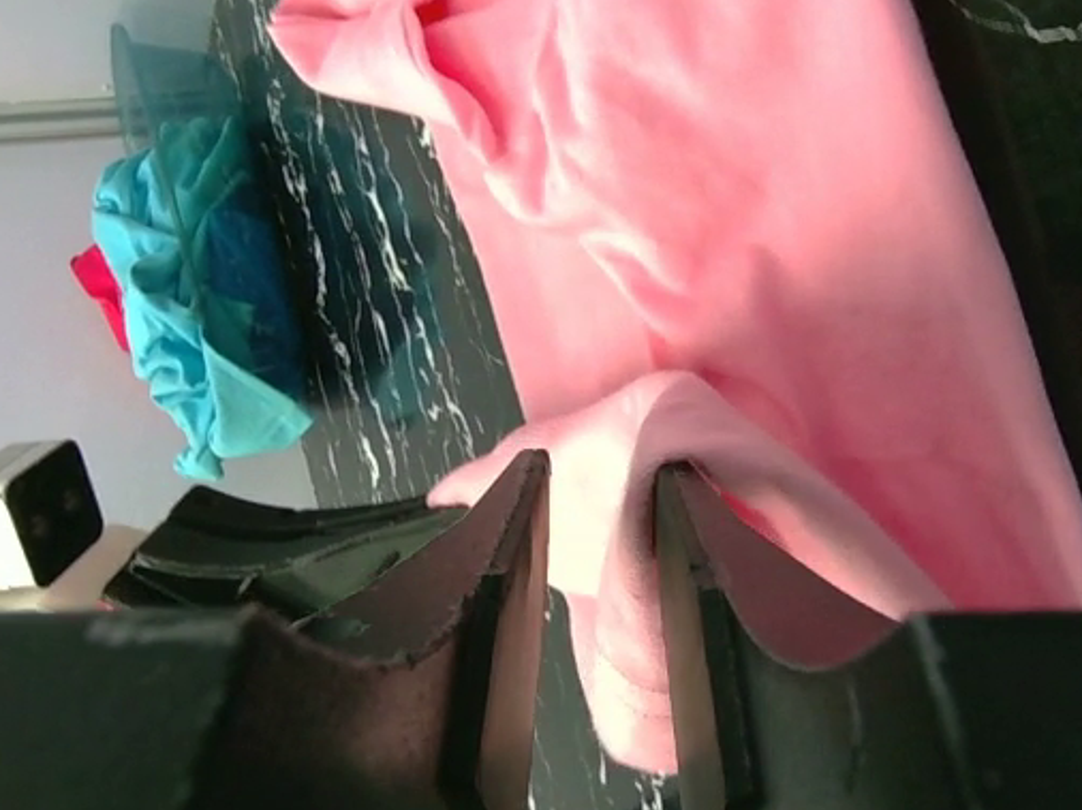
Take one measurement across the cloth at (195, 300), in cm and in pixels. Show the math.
Actual span ≈ 25.8 cm
Endpoints: (158, 139), (231, 455)
Apparent span = √((231 - 158)² + (455 - 139)²) = 324 px
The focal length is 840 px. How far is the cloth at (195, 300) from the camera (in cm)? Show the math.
Depth = focal length × actual span / apparent span = 840 × 25.8 / 324 = 66.9 cm
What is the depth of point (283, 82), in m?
0.579
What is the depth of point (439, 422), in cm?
45.6
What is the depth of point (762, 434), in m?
0.167
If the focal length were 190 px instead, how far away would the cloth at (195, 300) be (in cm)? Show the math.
Depth = focal length × actual span / apparent span = 190 × 25.8 / 324 = 15.1 cm
